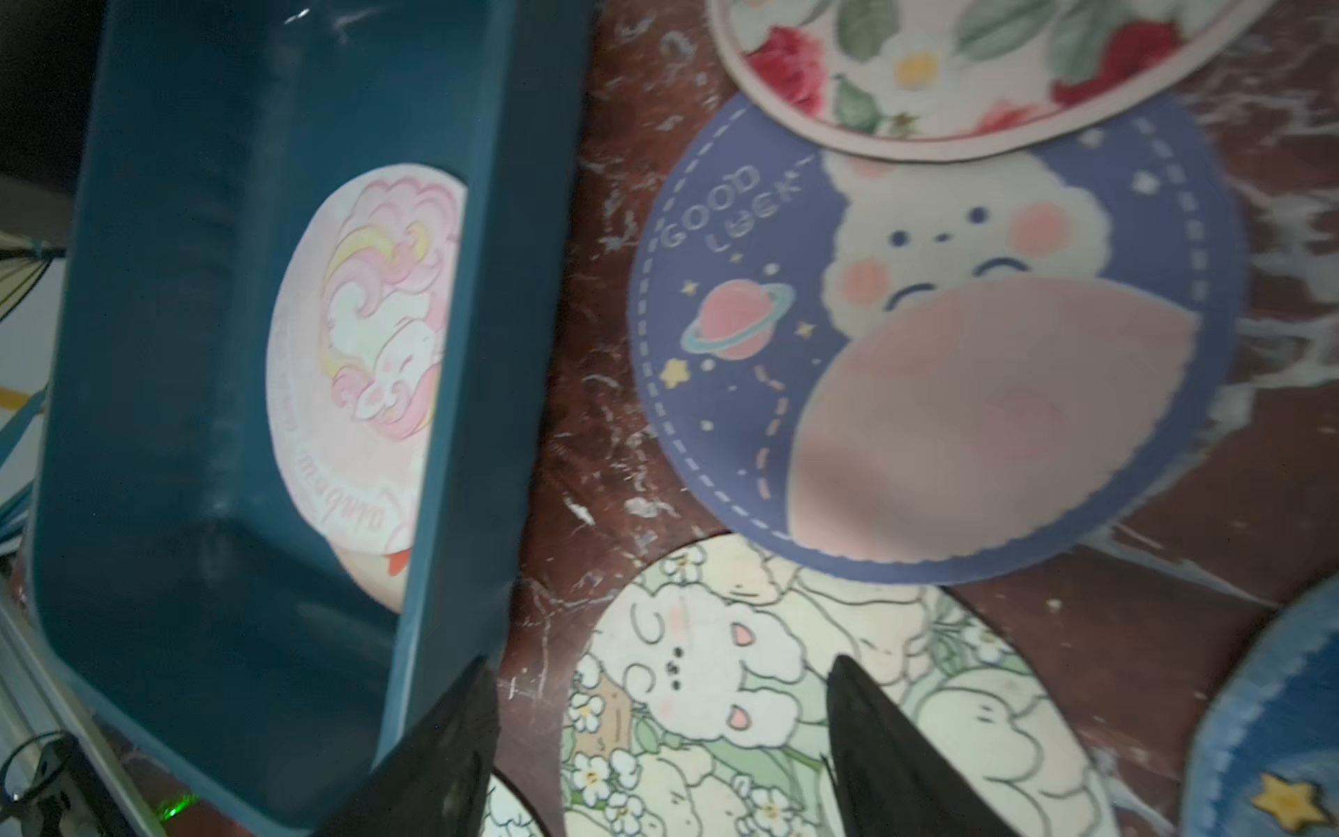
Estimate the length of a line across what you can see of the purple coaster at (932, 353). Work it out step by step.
Real size ≈ 12.5 cm
Opposite edges: (937, 166), (937, 583)
Size in the image = 583 − 166 = 417 px
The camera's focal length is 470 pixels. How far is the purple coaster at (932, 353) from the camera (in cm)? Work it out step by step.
Depth = focal length × real size ÷ size in the image = 470 × 12.5 ÷ 417 = 14.1 cm
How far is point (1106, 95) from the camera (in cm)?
13.7
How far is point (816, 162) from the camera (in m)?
0.168
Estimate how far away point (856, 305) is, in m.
0.161
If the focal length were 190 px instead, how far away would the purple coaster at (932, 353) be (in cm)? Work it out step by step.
Depth = focal length × real size ÷ size in the image = 190 × 12.5 ÷ 417 = 5.7 cm
